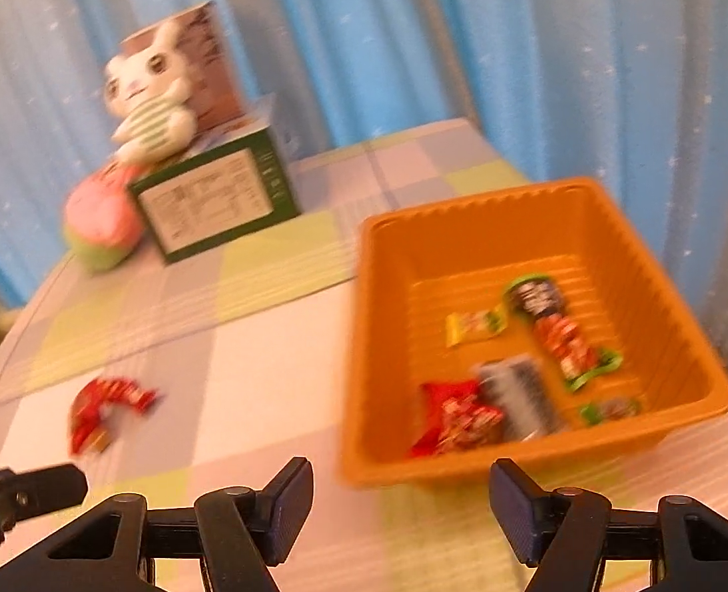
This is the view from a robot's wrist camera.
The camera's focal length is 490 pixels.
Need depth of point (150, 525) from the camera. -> Close to 80mm.
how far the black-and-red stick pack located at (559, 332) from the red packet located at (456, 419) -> 105mm or so.
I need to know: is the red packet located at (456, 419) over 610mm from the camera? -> No.
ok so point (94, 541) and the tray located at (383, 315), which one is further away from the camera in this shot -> That would be the tray located at (383, 315).
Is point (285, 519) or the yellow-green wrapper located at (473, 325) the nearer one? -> Point (285, 519) is nearer.
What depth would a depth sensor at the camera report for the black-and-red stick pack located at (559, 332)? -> 332mm from the camera.
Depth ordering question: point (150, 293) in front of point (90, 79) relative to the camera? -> Yes.
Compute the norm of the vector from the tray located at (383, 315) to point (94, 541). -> About 306mm, straight-line.
